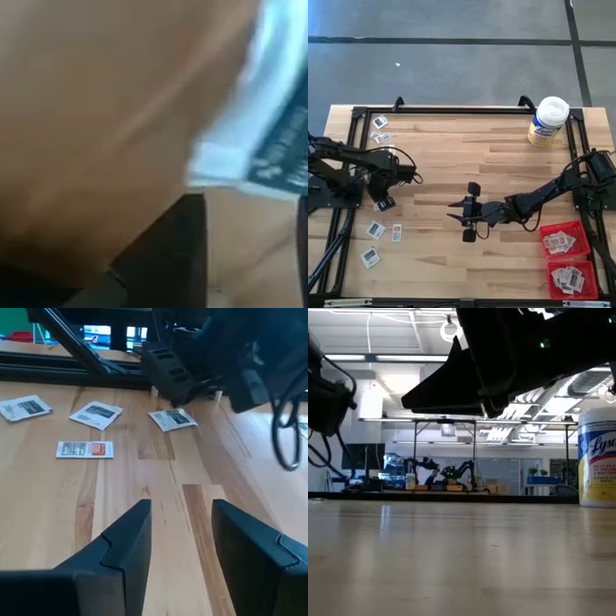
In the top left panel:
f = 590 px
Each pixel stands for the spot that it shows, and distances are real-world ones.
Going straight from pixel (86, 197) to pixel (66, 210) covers 0.6 cm.
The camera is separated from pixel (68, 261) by 12.9 cm.
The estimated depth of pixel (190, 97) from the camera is 9.2 cm.
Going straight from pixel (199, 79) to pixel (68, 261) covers 5.9 cm.
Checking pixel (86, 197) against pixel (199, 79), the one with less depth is pixel (199, 79).
